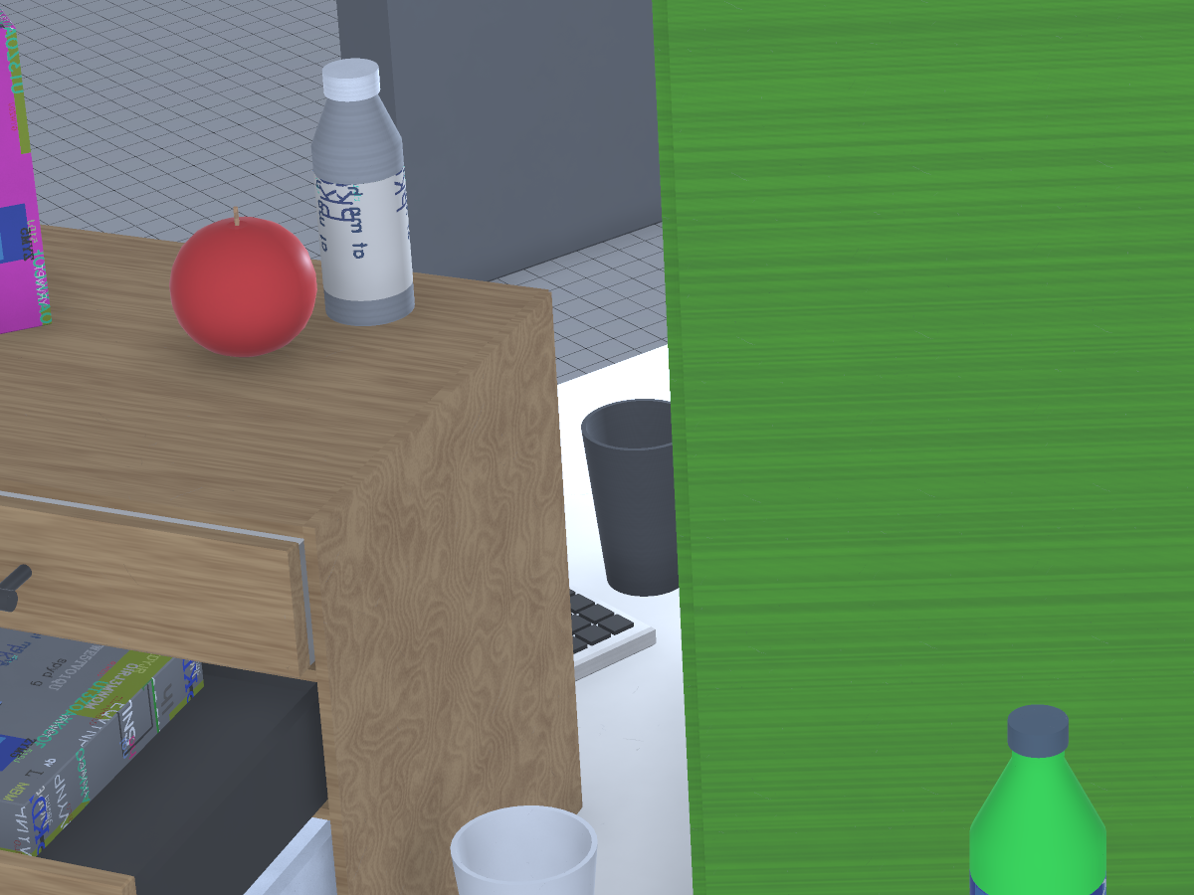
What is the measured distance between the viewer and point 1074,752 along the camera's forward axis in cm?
206.9

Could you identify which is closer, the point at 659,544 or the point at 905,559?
the point at 905,559

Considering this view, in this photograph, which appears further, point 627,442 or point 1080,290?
point 627,442

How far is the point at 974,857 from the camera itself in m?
1.96

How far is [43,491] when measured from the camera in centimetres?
196.6

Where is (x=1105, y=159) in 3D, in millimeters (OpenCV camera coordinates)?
(249, -141, 1918)

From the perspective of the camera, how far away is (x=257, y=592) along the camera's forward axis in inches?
75.75

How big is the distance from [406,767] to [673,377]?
0.26m

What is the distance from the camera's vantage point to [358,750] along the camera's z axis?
1.99 meters

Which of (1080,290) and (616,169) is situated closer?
(1080,290)

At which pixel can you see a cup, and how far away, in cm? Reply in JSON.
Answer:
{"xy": [634, 493], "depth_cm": 247.6}

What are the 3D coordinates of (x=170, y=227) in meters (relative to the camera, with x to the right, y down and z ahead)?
(-0.520, -0.269, 4.771)

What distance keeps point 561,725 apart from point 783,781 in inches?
7.97

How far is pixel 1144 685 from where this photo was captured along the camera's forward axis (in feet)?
6.72

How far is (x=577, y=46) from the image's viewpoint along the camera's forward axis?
453.4 cm

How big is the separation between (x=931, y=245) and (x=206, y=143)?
315.4cm

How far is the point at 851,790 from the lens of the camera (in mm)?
2084

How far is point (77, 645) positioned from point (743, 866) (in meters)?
0.38
